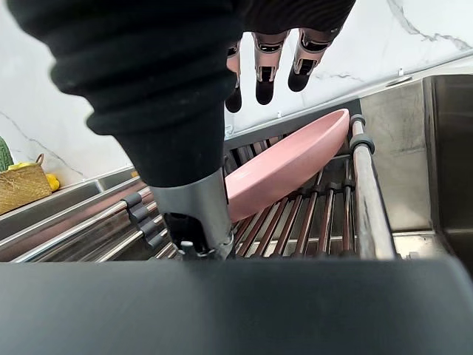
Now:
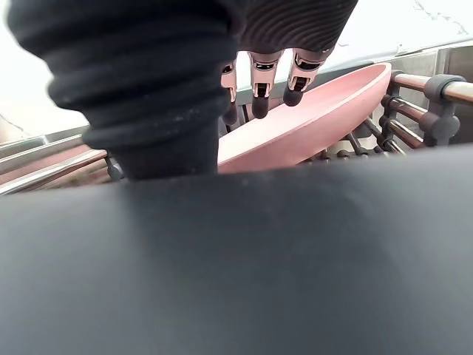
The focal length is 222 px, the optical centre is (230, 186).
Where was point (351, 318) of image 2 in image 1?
out of view
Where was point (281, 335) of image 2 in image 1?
out of view
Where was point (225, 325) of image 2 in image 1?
out of view
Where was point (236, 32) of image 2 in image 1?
on the gripper
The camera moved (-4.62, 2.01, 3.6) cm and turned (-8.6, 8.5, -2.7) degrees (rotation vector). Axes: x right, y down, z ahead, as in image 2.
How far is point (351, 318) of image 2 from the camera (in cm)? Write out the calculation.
Match in image 1: out of view, so can't triangulate
Depth by eye ≈ 3.4 cm
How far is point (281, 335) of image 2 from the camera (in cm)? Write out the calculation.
Match in image 1: out of view, so can't triangulate
Depth by eye ≈ 3.3 cm
